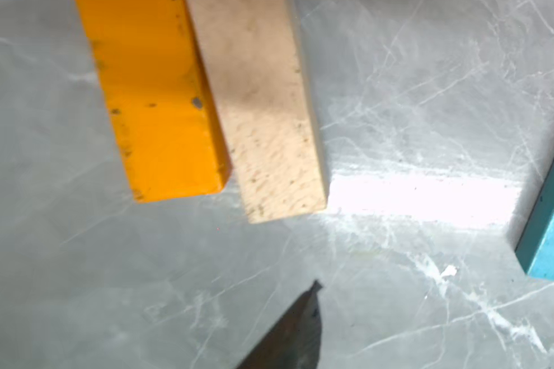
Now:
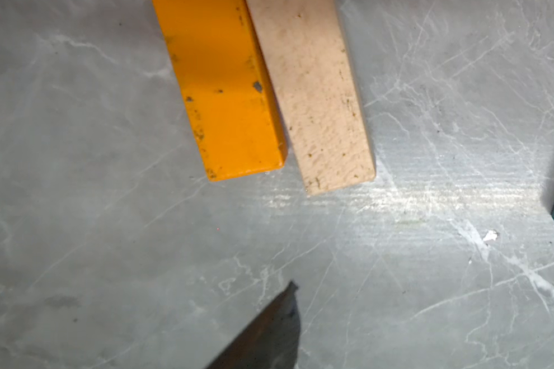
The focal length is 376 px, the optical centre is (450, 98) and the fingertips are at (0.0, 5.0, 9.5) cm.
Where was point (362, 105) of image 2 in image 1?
[317, 129]
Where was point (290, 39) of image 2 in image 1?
[237, 54]
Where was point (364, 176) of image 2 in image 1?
[313, 206]
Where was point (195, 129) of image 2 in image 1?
[121, 145]
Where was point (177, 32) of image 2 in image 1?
[105, 37]
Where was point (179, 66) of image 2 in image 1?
[106, 75]
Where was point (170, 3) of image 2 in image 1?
[97, 3]
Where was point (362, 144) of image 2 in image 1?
[313, 172]
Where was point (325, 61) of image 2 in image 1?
[276, 81]
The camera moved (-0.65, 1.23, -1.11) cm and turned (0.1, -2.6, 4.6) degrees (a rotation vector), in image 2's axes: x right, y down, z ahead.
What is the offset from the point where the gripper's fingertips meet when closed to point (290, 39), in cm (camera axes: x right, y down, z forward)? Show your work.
Same point in image 1: (237, 54)
Lens distortion: small
With the camera's turn undone = (237, 54) rotated by (-0.1, 2.6, -4.6) degrees = (256, 72)
Disparity in x = 256 - 290 = -34 px
Pixels from centre = 256 - 450 = -194 px
Depth = (focal length * move right - pixels from centre * move ahead) / disparity = (376 * (-0.65) - (-194) * (-1.11)) / (-34) = (-244.4 - 215.34) / (-34) = -459.74 / (-34) = 13.5 cm
Right of the camera = (x - centre x) * depth / focal length = (290 - 450) * 13.5 / 376 = -5.7 cm
Down from the camera = (y - centre y) * depth / focal length = (39 - 98) * 13.5 / 376 = -2.1 cm
Offset = (right, down, depth) - fingertips = (-5.7, -2.1, 13.5) - (0.0, 5.0, 9.5) = (-5.7, -7.1, 4.0) cm
Between the fingers? no
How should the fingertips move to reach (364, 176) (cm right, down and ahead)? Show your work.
Same point in image 1: (313, 206)
Lens distortion: small
With the camera's turn undone = (313, 206) rotated by (-0.1, 2.6, -4.6) degrees = (341, 215)
Disparity in y = 215 - 176 = 39 px
Pixels from centre = 215 - 98 = 117 px
Depth = (focal length * move down - pixels from centre * move ahead) / disparity = (376 * 1.23 - 117 * (-1.11)) / 39 = (462.48 - (-129.87)) / 39 = 592.35 / 39 = 15.2 cm
Right of the camera: about -3.5 cm
Down from the camera: about 3.0 cm
Offset = (right, down, depth) - fingertips = (-3.5, 3.0, 15.2) - (0.0, 5.0, 9.5) = (-3.5, -2.0, 5.7) cm
Between the fingers? no
